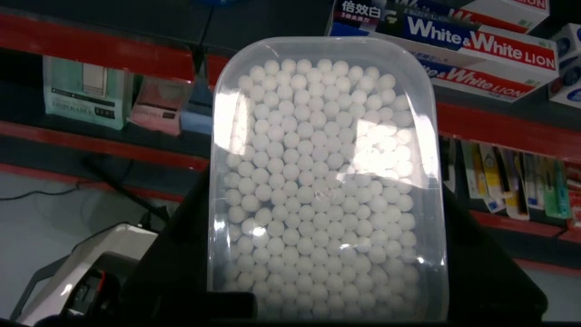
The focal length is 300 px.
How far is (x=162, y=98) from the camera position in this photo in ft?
2.312

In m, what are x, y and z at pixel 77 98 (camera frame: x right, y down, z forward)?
(-0.475, -0.147, 0.672)

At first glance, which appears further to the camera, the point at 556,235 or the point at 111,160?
the point at 111,160

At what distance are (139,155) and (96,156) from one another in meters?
0.475

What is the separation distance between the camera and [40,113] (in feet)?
2.280

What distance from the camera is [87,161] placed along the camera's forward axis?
41.69 inches

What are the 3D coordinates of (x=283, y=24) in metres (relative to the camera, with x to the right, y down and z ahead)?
(-0.004, -0.157, 0.334)

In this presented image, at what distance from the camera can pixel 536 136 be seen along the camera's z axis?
0.340 meters

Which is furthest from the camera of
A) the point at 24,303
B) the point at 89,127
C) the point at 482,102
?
the point at 24,303

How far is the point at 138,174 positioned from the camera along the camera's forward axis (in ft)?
3.588

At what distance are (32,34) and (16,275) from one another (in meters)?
1.207

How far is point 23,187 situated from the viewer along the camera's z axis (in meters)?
1.143

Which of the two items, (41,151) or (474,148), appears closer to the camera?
(474,148)

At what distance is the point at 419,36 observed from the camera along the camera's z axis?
0.272 metres

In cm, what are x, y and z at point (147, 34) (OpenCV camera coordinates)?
(-14.6, -13.4, 30.9)

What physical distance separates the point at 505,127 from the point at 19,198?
1515mm

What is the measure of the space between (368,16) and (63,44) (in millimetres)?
318

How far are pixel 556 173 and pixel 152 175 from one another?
123.5cm

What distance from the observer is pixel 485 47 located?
27.8 cm

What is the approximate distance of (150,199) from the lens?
111.9 centimetres

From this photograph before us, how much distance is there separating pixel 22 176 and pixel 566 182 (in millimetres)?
1786

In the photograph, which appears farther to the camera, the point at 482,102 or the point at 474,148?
the point at 474,148

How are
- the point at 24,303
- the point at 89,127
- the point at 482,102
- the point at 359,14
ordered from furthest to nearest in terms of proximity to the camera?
the point at 24,303 > the point at 89,127 > the point at 482,102 > the point at 359,14
